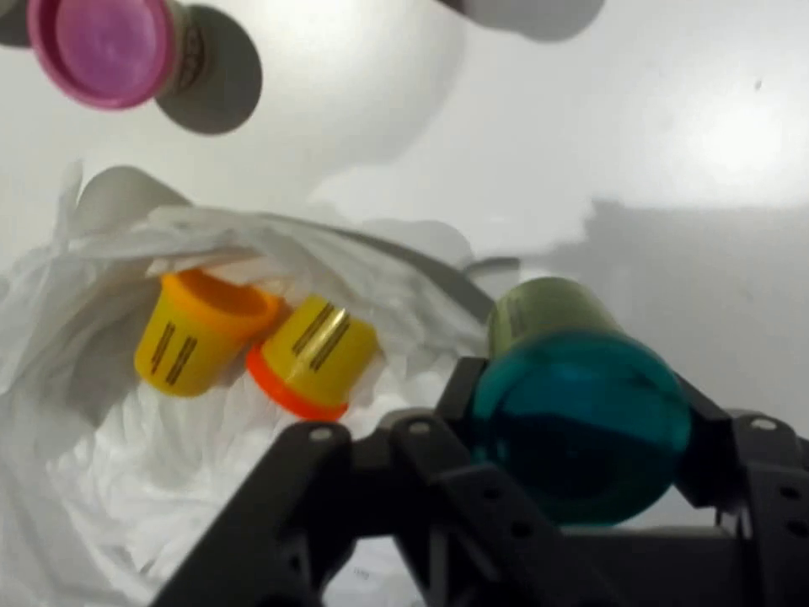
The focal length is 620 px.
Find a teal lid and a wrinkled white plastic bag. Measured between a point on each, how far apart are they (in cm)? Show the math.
Teal lid: at (580, 403), depth ≈ 13.4 cm
Wrinkled white plastic bag: at (74, 473), depth ≈ 32.1 cm
Offset across the image ≈ 23.1 cm
Depth offset = 32.1 − 13.4 = 18.7 cm
Straight-line distance = √(offset across the image² + depth offset²) = √(23.1² + 18.7²) = 29.7 cm
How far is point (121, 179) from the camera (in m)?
0.288
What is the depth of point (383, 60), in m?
0.264
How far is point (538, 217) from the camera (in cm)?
27.8
